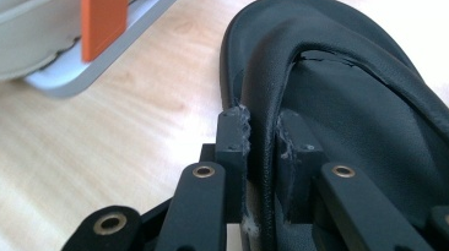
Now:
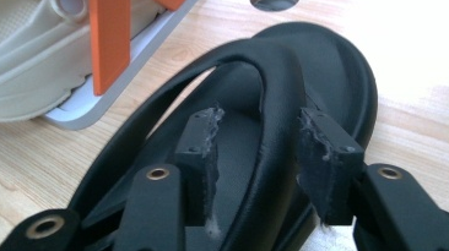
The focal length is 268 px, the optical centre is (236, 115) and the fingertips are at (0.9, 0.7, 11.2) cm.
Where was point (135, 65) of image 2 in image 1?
[132, 33]
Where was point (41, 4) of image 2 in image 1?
out of view
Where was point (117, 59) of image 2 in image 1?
[111, 23]
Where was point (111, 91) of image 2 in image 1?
[101, 58]
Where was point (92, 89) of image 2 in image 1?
[80, 55]
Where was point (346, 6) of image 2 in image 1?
out of view
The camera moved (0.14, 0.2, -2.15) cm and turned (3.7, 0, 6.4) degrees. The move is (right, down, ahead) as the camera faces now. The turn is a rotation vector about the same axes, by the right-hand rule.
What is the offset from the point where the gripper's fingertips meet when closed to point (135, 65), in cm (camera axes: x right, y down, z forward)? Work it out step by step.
Match in image 1: (132, 33)
Lens distortion: small
With the camera's turn undone = (132, 33) rotated by (-3.7, 0, -6.4) degrees = (126, 63)
Parallax in x = 126 - 135 = -9 px, too small to triangulate
Depth: about 22.5 cm
Right of the camera = (x - centre x) * depth / focal length = (135 - 236) * 22.5 / 268 = -8.5 cm
Down from the camera = (y - centre y) * depth / focal length = (65 - 115) * 22.5 / 268 = -4.2 cm
Offset = (right, down, depth) - fingertips = (-8.5, -4.2, 22.5) - (0.9, 0.7, 11.2) = (-9.4, -4.9, 11.3) cm
Between the fingers? no
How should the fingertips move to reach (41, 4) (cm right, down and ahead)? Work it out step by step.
Match in image 1: out of view, so can't triangulate
Depth: about 17.7 cm
Right of the camera: about -13.1 cm
Down from the camera: about -7.5 cm
Offset = (right, down, depth) - fingertips = (-13.1, -7.5, 17.7) - (0.9, 0.7, 11.2) = (-14.0, -8.2, 6.5) cm
Between the fingers? no
